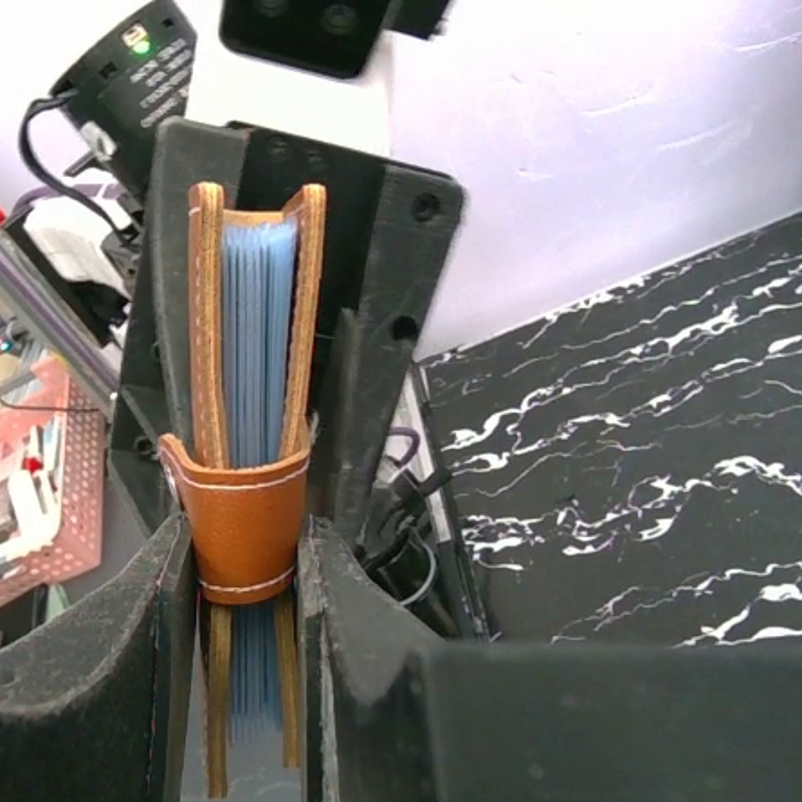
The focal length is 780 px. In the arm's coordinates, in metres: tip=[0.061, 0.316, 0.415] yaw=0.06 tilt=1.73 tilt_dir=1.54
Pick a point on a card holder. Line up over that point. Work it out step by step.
Card holder: pixel (238, 523)
Where the gripper would land: (246, 533)
Error right in the picture: about 0.006 m
Error up in the picture: about -0.012 m
Picture right, in the arm's axes = (cos(yaw), sin(yaw)) = (cos(0.06), sin(0.06)) = (0.998, 0.060)
Picture up, in the arm's axes = (-sin(yaw), cos(yaw)) = (-0.060, 0.998)
Move = error right * picture right + error up * picture up = 0.006 * (0.998, 0.060) + (-0.012) * (-0.060, 0.998) = (0.007, -0.012) m
New position = tip + move = (0.061, 0.316) + (0.007, -0.012) = (0.068, 0.304) m
Distance to move = sqrt(0.007^2 + (-0.012)^2) = 0.014 m
Lined up before the move (within 0.02 m)? 0.014 < 0.02, so yes
